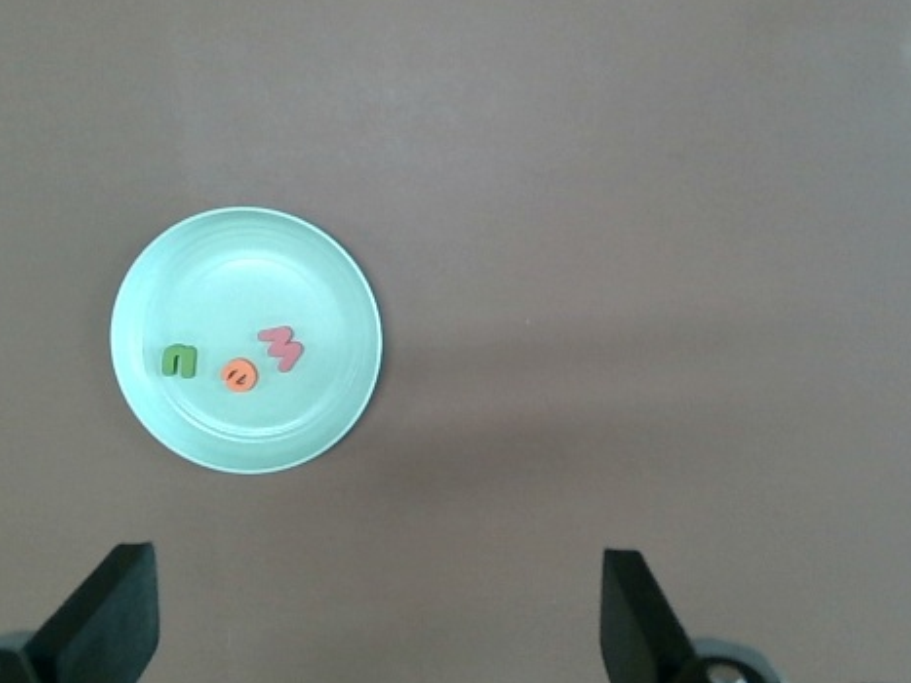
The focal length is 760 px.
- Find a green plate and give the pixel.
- [199, 406]
